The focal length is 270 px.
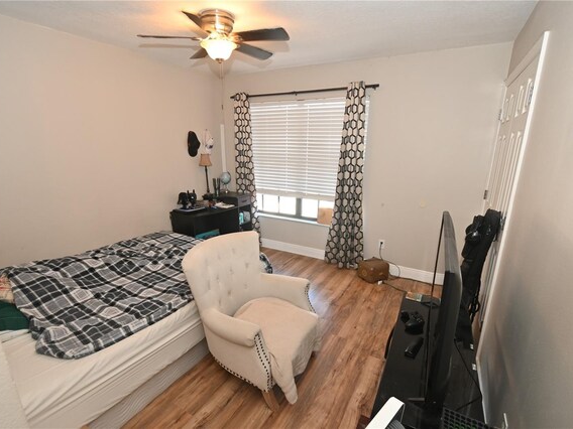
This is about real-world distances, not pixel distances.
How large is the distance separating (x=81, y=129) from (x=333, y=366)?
311 cm

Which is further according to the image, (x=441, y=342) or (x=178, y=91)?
(x=178, y=91)

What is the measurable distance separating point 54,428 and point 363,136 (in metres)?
3.31

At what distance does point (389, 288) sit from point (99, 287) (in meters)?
2.76

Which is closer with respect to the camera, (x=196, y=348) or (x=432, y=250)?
(x=196, y=348)

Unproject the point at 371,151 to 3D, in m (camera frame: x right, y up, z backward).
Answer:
(1.02, 0.75, -3.21)

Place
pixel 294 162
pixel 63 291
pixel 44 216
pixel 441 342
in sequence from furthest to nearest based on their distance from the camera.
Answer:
pixel 294 162, pixel 44 216, pixel 63 291, pixel 441 342

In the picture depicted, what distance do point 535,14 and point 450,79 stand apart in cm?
93

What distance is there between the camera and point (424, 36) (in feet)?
7.73

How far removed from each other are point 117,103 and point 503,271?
12.2 ft

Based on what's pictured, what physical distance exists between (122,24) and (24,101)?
41.1 inches

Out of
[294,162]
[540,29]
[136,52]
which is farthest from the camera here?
[294,162]

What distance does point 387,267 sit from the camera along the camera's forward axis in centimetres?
316

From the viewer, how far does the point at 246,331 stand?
150 centimetres

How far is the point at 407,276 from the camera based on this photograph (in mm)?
3261

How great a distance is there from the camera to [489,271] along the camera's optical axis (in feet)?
6.71

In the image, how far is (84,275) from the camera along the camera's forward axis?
7.07 feet

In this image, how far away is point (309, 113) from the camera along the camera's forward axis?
3501 mm

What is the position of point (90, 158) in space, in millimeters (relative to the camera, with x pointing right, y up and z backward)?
(-1968, 562, -2764)

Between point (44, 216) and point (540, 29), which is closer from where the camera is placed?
point (540, 29)

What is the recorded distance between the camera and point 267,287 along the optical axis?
213 cm

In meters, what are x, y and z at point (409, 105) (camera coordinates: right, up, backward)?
(1.34, 1.19, -2.92)

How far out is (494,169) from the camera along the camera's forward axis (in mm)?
2480
